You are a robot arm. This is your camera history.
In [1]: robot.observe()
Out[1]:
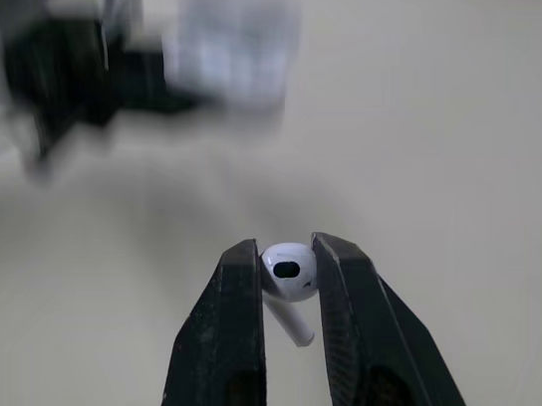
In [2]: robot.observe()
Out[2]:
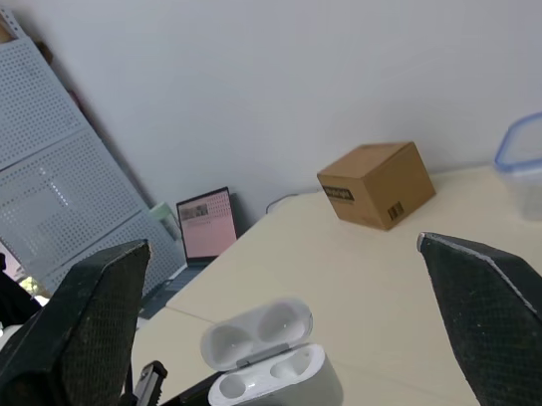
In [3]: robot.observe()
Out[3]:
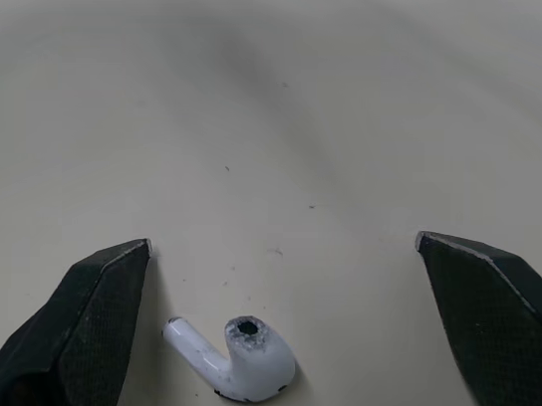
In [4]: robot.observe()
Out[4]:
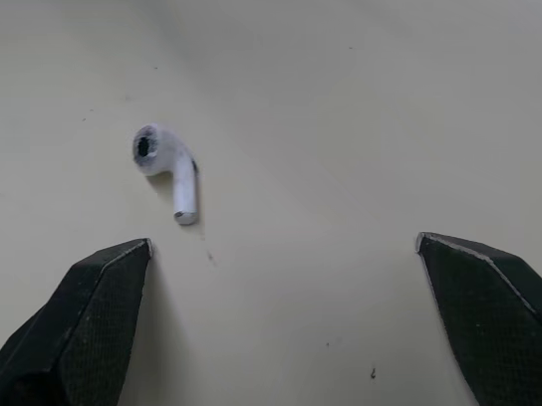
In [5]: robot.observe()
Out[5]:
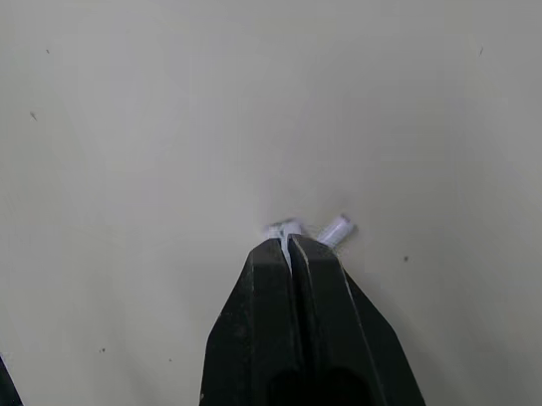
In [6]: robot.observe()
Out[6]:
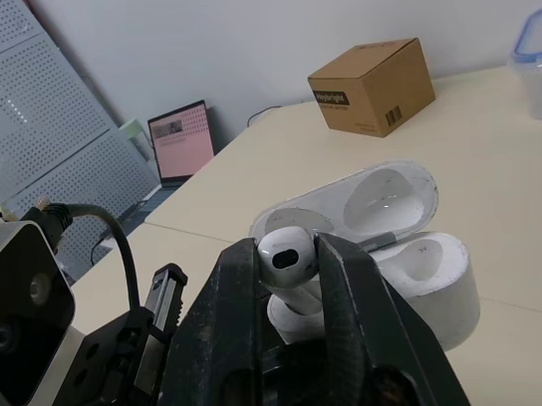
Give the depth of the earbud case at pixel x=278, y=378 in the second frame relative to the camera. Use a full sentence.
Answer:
The distance from the camera to the earbud case at pixel x=278, y=378 in the second frame is 14.8 centimetres.
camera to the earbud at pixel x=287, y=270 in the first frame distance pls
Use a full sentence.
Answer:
As far as I can tell, the earbud at pixel x=287, y=270 in the first frame is 9.6 centimetres from the camera.
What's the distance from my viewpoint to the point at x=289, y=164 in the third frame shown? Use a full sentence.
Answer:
Seen from the camera, the point at x=289, y=164 in the third frame shown lies at a depth of 12.5 centimetres.
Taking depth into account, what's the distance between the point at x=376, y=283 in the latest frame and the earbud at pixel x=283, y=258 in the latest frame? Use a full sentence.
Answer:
distance from the point at x=376, y=283 in the latest frame to the earbud at pixel x=283, y=258 in the latest frame is roughly 2.7 centimetres
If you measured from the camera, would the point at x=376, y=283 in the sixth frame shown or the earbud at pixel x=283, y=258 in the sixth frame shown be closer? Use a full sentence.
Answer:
Between the point at x=376, y=283 in the sixth frame shown and the earbud at pixel x=283, y=258 in the sixth frame shown, the one more in the foreground is the point at x=376, y=283 in the sixth frame shown.
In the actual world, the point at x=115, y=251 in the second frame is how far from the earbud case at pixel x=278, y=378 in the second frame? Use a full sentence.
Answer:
The real-world distance between the point at x=115, y=251 in the second frame and the earbud case at pixel x=278, y=378 in the second frame is approximately 9.2 centimetres.
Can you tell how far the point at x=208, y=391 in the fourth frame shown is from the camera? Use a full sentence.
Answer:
As far as I can tell, the point at x=208, y=391 in the fourth frame shown is 8.8 centimetres from the camera.
